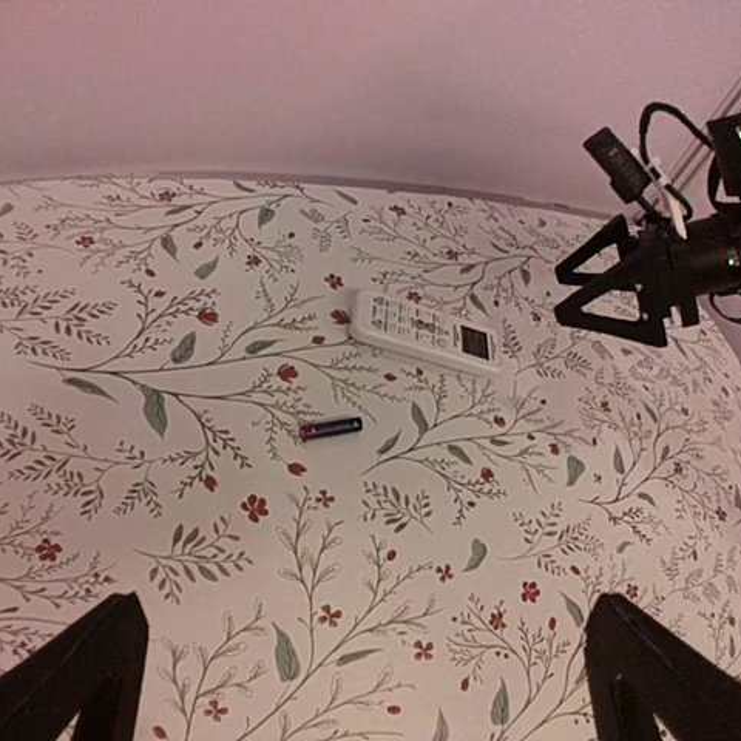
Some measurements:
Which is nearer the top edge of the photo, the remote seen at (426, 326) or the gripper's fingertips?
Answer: the remote seen at (426, 326)
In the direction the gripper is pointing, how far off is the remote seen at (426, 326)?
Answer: 0.331 metres
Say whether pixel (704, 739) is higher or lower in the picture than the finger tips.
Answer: lower
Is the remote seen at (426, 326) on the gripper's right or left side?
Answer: right
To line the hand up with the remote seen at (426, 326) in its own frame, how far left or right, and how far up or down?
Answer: 0.048 metres to the right and 0.063 metres down
